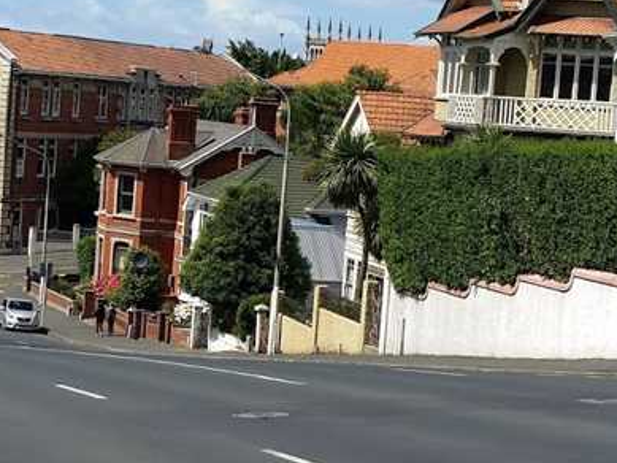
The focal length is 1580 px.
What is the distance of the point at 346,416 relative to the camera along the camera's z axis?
19.4 metres

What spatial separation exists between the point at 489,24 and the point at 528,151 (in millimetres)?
10659

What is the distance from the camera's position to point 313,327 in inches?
1954

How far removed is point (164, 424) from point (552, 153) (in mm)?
17718

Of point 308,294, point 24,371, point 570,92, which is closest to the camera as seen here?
point 24,371

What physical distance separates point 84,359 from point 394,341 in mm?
11363

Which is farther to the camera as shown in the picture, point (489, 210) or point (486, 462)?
point (489, 210)

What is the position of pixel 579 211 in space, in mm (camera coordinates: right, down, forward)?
(5598, -413, 33341)

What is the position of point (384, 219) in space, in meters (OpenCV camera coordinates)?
(2.05, -0.32, 43.23)

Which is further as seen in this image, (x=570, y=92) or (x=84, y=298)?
(x=84, y=298)

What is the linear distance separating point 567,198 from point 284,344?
19.5 meters

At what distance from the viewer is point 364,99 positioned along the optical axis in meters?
53.7

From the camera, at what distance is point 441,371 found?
98.1ft

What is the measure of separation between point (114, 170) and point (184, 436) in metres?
57.7

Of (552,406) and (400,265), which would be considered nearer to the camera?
(552,406)

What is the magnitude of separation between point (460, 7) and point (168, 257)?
28391 mm

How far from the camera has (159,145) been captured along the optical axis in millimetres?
73517

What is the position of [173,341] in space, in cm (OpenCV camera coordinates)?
(-513, 420, 6001)

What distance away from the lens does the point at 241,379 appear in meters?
26.6

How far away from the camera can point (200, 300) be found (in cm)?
5874

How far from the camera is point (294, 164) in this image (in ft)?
220

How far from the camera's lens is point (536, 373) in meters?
28.6

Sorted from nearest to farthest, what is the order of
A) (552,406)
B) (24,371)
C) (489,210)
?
(552,406), (24,371), (489,210)
